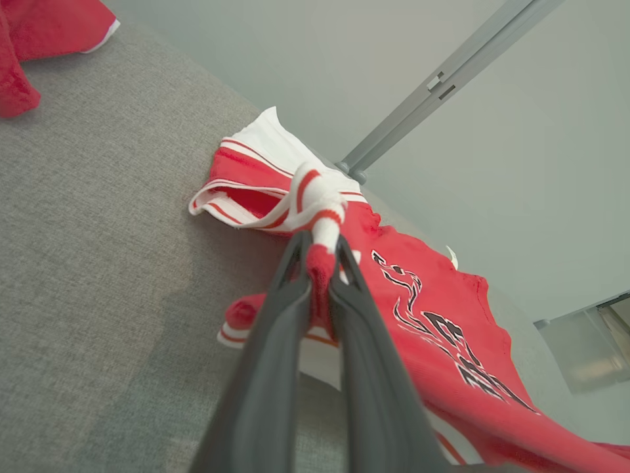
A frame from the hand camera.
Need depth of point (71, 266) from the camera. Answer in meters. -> 0.138 m
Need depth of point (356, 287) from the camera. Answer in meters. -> 0.088 m
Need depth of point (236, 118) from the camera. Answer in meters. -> 0.291 m
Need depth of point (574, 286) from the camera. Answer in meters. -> 0.959 m
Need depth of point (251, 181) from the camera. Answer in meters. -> 0.231 m
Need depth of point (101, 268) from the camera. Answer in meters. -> 0.146 m
